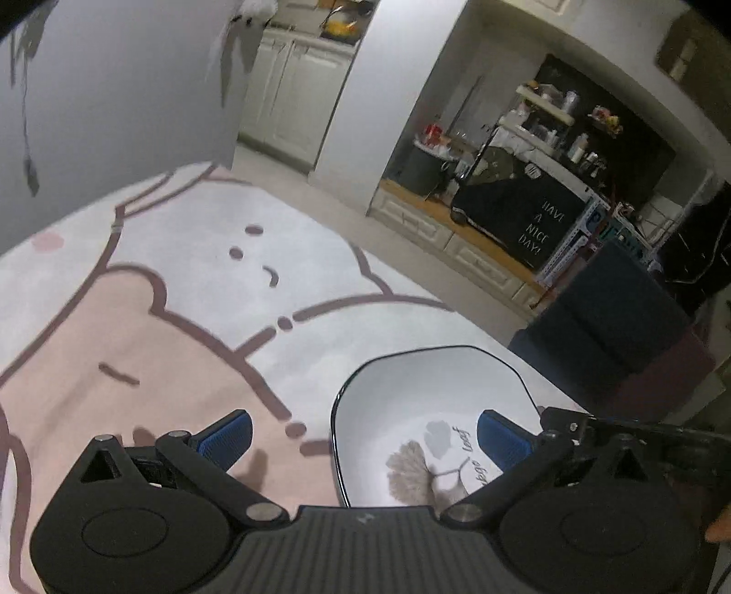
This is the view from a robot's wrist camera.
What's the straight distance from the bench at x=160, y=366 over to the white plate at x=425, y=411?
~22.0 cm
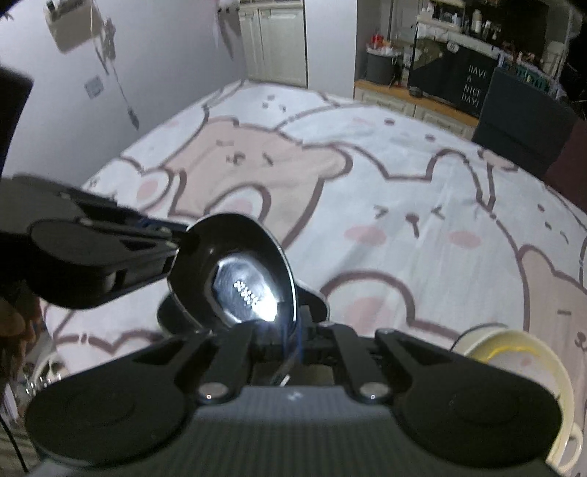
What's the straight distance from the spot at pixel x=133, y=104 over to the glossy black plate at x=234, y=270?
~85.6 cm
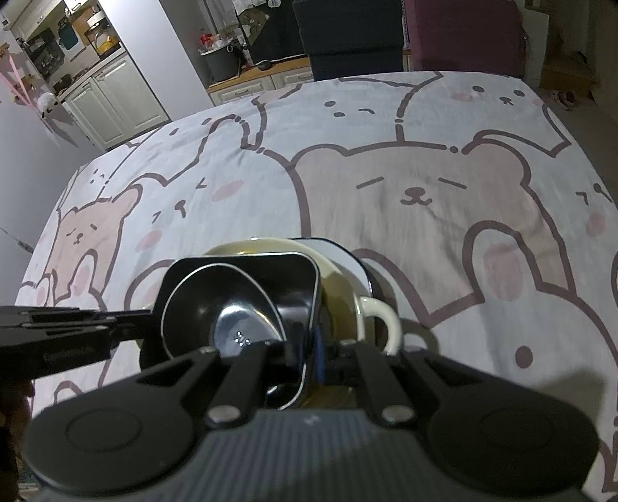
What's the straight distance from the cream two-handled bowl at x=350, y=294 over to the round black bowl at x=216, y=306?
~9.7 cm
